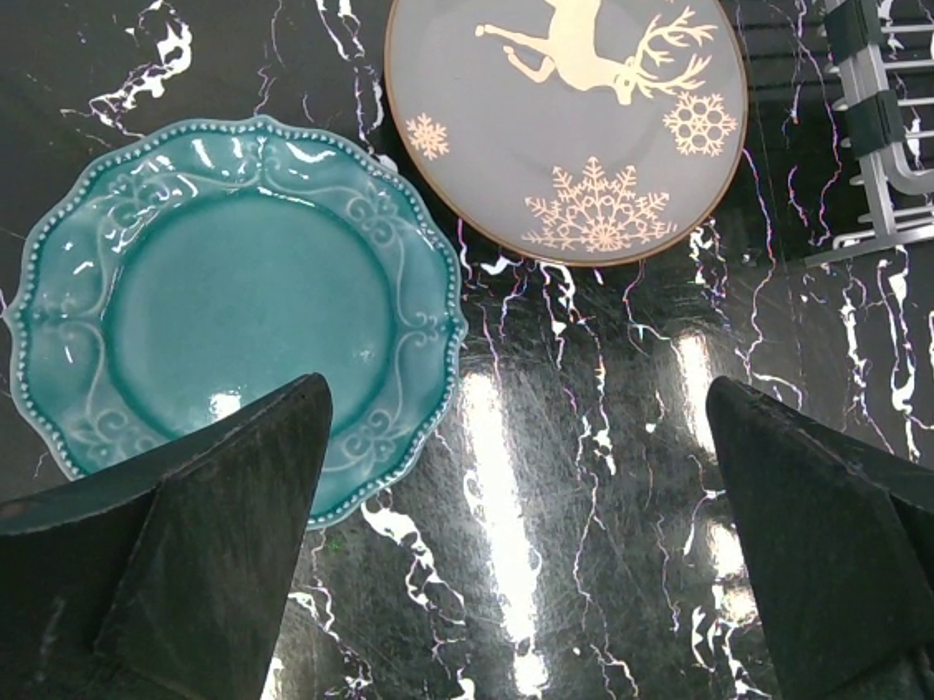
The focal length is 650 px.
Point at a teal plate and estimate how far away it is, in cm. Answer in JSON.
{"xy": [222, 260], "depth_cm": 32.3}
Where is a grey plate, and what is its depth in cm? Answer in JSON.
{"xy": [568, 88], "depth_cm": 37.2}
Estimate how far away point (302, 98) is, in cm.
34.8
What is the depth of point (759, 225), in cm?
41.8
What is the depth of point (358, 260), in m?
0.341
